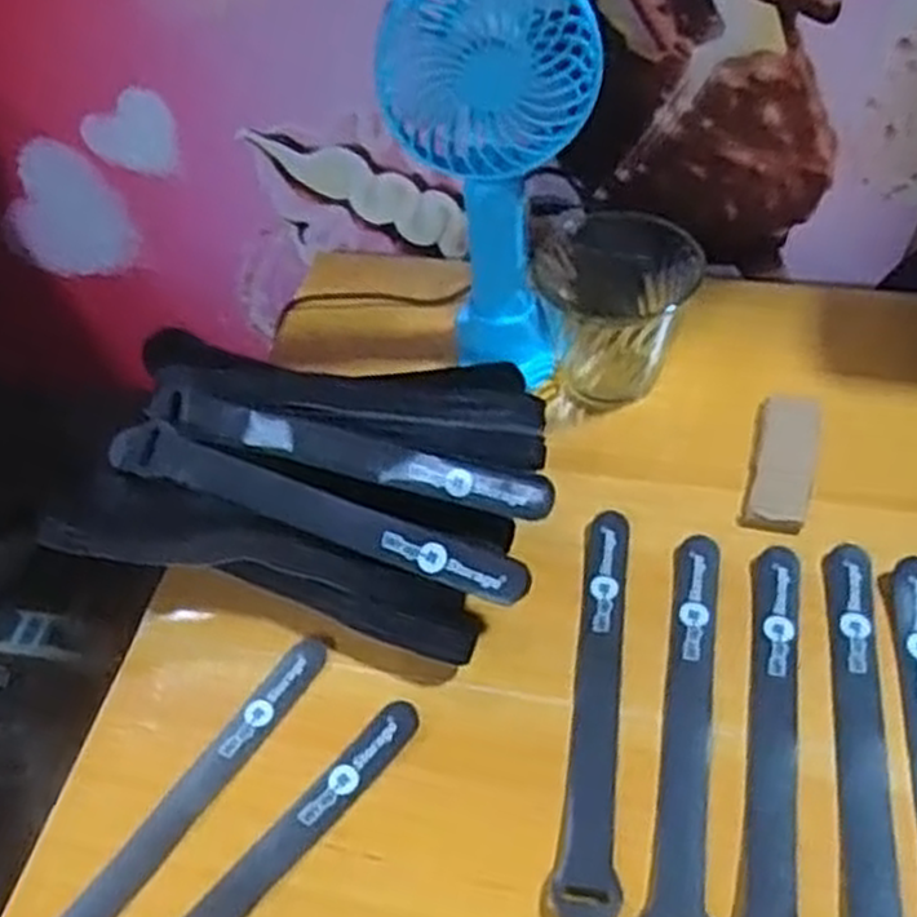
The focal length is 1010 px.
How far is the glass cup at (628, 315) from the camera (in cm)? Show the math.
Endpoints: (604, 210), (604, 414)
Physical span: about 11.3 cm
Span in the image = 414 - 210 = 204 px
Depth = focal length * physical span / span in the image = 1010 * 11.3 / 204 = 55.9 cm
